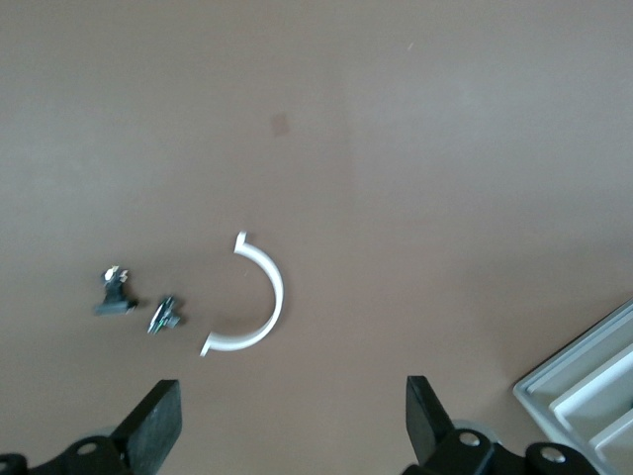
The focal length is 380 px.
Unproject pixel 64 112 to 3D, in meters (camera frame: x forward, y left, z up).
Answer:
(0.529, 0.355, 0.180)

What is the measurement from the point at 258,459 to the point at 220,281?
0.312 meters

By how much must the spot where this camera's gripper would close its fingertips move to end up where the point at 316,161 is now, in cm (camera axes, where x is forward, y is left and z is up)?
(39.4, -0.7, 17.9)

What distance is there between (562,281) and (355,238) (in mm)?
342

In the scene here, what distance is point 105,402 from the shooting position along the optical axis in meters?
0.604

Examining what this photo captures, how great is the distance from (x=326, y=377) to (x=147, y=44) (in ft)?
1.825

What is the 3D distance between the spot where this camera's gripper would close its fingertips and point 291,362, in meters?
0.465

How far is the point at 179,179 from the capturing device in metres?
0.553

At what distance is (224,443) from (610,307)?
671mm

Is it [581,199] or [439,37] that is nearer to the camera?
[439,37]

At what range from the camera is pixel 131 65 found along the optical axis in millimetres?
523

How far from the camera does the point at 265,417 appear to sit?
623 millimetres

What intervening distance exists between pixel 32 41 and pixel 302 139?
0.383m

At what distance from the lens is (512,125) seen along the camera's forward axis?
56.3 cm

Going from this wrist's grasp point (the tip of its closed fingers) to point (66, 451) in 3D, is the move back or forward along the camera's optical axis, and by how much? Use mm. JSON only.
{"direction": "back", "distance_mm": 61}

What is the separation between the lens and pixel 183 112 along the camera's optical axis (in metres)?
0.537

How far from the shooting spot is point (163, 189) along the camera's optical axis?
0.554 metres

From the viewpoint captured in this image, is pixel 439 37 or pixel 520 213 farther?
pixel 520 213

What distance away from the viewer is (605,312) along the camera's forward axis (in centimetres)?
62.0

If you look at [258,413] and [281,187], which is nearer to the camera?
[281,187]

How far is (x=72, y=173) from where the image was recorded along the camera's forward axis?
544mm

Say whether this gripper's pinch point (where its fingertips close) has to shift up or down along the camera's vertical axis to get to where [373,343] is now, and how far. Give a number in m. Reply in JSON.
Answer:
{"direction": "down", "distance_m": 0.100}

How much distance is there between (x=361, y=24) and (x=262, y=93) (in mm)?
167

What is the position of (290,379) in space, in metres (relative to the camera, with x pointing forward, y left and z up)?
(0.614, 0.047, -0.221)

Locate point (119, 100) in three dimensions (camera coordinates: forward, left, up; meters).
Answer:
(0.530, 0.280, 0.197)
